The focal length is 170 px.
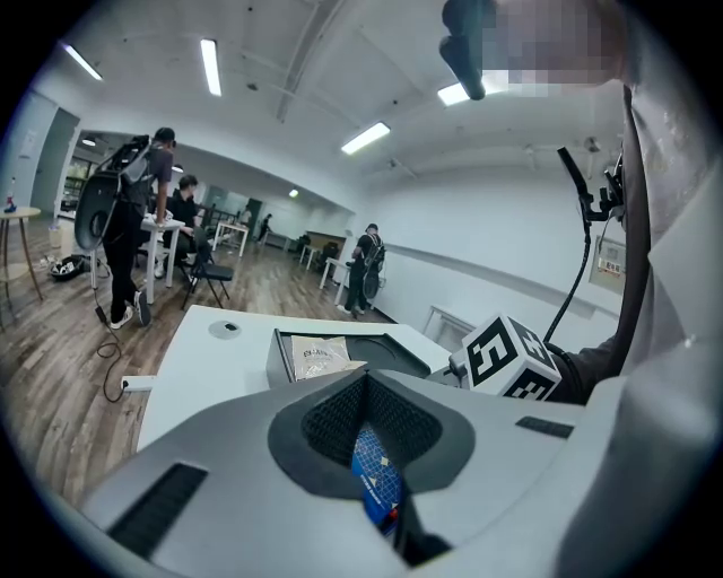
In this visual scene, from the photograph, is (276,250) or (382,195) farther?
(276,250)

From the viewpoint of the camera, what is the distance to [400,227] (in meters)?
3.345

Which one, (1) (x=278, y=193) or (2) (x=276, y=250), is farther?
(2) (x=276, y=250)

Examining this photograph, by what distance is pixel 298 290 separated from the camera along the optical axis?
3.086m

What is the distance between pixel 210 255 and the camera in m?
1.487

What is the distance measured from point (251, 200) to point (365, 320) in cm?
510.2

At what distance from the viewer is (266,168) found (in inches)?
117.81

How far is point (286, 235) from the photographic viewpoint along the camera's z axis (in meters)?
5.357

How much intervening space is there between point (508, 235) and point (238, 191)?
630.3cm

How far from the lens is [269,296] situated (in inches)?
91.37

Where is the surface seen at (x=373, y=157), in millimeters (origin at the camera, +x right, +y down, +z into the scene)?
(207, -2845, 3255)

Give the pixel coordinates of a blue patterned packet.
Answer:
[376,474]

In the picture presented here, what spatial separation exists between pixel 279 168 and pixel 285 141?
66.6 centimetres

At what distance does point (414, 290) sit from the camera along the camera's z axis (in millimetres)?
2962

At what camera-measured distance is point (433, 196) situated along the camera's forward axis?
2.804 meters

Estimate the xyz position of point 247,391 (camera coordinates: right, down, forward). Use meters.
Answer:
(-0.165, 0.150, 0.193)

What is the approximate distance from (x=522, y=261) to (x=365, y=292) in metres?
2.342
